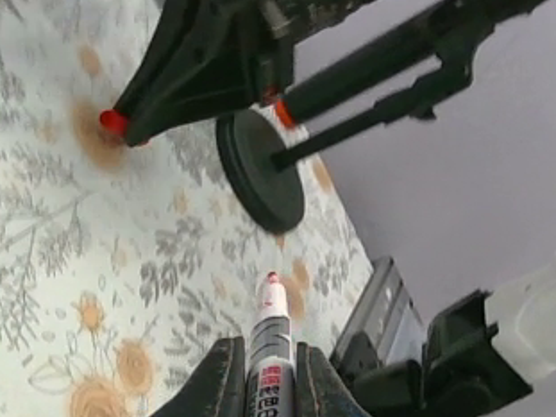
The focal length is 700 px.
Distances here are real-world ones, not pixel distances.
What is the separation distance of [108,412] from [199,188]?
8.10 inches

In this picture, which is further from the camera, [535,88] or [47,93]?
[535,88]

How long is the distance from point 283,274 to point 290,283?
0.52 inches

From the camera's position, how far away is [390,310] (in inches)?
30.39

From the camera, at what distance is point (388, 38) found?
1.826 feet

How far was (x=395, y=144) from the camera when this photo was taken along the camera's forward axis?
2.615ft

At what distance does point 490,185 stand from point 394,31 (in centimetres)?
29.2

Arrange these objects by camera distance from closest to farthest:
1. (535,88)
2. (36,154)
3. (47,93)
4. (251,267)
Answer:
(36,154)
(47,93)
(251,267)
(535,88)

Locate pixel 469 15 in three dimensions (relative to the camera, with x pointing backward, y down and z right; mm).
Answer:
(-531, -142, 141)

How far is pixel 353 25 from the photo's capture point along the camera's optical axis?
772 millimetres

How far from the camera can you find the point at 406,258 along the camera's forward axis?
0.84 metres

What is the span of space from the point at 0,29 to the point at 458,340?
36.8 cm

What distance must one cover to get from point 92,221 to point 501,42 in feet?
1.69

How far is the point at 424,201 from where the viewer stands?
808mm

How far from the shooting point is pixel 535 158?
758mm

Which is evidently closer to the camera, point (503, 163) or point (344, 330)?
point (344, 330)

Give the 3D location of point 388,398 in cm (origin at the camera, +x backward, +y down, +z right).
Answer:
(-54.4, 15.0, 8.8)

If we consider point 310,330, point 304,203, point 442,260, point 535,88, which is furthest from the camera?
point 442,260

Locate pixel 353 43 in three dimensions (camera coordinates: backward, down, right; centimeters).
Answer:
(-77.7, -17.6, 8.1)

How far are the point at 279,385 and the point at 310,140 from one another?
0.46 metres

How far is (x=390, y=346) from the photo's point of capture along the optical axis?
2.389ft

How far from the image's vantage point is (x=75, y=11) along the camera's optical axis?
1.485 ft
